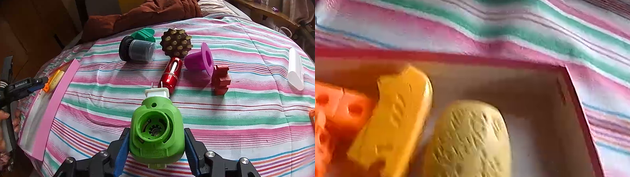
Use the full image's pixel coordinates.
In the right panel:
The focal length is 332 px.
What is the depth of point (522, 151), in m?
0.196
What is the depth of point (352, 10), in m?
0.239
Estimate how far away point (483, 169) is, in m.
0.150
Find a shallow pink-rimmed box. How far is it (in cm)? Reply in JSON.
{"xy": [409, 55], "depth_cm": 18.7}
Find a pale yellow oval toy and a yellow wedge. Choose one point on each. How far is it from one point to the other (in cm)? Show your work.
Pale yellow oval toy: at (468, 171), depth ≈ 14.8 cm
Yellow wedge: at (393, 133), depth ≈ 15.7 cm
Gap in the image plane ≈ 4.1 cm
Depth gap = 15.7 - 14.8 = 0.9 cm
Total distance = √(gap in the image plane² + depth gap²) = √(4.1² + 0.9²) = 4.2 cm
